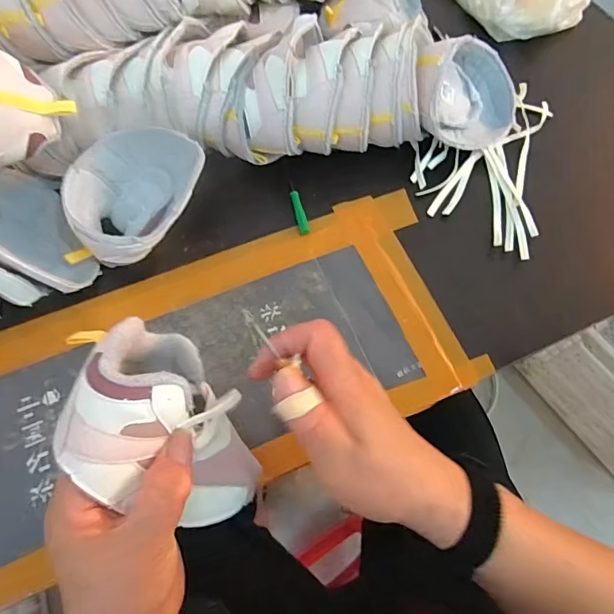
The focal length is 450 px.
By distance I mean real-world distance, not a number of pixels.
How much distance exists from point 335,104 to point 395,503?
1.088ft

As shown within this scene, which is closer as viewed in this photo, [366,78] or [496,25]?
[366,78]

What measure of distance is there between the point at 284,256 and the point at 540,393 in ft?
3.102

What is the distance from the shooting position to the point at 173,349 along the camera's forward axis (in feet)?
0.973

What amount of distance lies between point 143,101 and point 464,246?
1.054 feet

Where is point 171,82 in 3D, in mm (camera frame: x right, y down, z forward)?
(-118, -196, 396)

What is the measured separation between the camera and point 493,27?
0.545 m

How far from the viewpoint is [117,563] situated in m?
0.232

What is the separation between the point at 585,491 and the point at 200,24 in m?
1.203

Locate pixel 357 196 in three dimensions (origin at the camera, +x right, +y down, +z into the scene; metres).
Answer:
(0.053, -0.116, 0.473)

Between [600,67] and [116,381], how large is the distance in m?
0.655

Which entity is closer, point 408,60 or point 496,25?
point 408,60

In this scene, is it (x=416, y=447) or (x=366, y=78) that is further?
(x=366, y=78)

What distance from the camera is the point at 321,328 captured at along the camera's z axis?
26.6cm

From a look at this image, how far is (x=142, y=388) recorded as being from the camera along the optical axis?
241 millimetres

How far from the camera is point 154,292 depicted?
426 millimetres

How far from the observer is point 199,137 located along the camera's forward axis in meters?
0.426

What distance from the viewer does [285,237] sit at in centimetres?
44.2

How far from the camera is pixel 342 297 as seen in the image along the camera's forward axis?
410 mm

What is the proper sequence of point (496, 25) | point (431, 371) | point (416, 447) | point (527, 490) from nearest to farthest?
1. point (416, 447)
2. point (431, 371)
3. point (496, 25)
4. point (527, 490)

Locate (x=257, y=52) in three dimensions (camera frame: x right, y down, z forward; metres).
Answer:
(-0.044, -0.229, 0.406)

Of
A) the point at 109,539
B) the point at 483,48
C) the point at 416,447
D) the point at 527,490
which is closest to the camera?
the point at 109,539

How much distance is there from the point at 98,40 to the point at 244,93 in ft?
0.437
